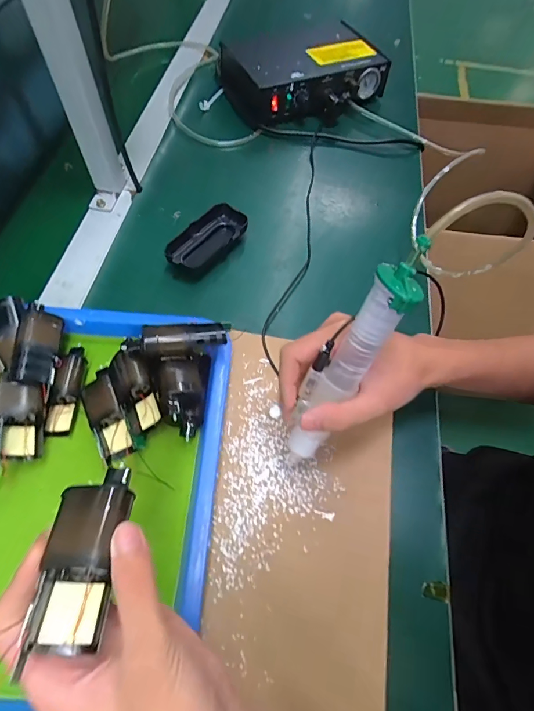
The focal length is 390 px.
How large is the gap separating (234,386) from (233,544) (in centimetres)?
14.6

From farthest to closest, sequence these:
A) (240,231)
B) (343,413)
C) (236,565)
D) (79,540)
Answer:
(240,231)
(236,565)
(343,413)
(79,540)

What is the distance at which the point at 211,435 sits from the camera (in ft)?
1.15

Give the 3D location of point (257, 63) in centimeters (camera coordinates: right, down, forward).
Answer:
(-1.5, -46.1, 61.8)

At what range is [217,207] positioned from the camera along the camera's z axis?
0.50m

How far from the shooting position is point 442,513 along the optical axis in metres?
0.36

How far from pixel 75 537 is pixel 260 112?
0.63 metres

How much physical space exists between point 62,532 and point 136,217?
423mm

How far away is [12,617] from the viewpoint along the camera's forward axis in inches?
7.69

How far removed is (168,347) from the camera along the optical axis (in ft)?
1.18

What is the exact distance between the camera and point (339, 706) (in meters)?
0.28

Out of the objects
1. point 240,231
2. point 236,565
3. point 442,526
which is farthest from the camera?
point 240,231

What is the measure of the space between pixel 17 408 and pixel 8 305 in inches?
4.57

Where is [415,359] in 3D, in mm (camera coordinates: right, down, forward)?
(117, 3, 308)

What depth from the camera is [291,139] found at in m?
0.62

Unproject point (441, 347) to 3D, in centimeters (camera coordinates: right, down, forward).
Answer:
(14.3, -0.7, 32.2)

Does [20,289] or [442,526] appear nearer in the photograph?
[442,526]

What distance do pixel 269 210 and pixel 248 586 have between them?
46.6 centimetres

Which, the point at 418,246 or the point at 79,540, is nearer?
the point at 79,540

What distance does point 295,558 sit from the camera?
32.5 centimetres

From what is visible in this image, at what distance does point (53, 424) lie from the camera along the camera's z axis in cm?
36.7

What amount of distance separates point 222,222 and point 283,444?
300 mm
